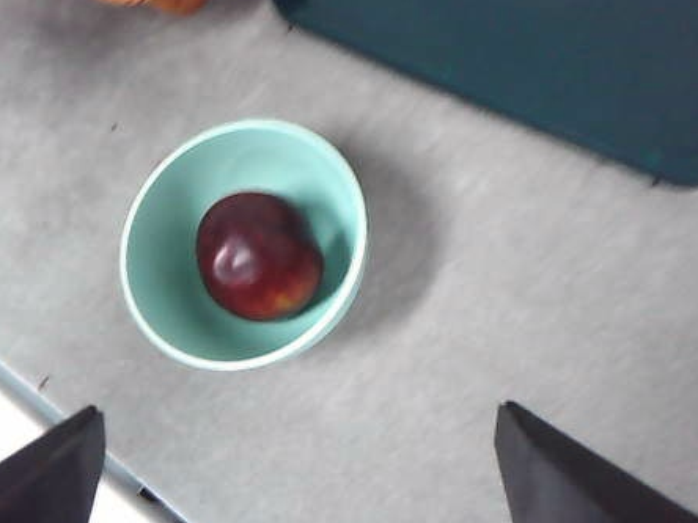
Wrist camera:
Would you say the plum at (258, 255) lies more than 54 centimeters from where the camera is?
no

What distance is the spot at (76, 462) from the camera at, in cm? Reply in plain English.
Looks like 10.5 centimeters.

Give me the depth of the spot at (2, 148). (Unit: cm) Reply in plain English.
I'd estimate 44.6 centimeters.

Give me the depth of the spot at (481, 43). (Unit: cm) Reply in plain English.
37.6 centimeters.

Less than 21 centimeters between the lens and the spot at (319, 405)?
no

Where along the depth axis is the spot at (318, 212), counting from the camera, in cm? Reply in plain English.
The depth is 35.6 centimeters.

